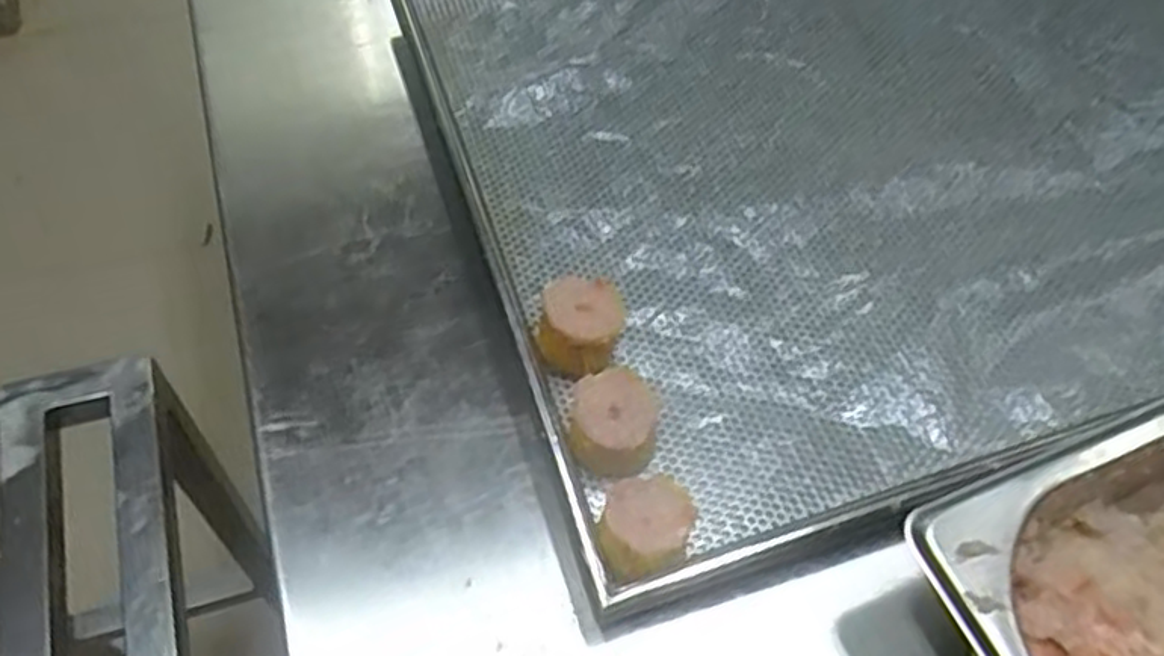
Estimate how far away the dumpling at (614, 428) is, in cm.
40.5
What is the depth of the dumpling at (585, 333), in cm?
43.1
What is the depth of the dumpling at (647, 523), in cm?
38.2
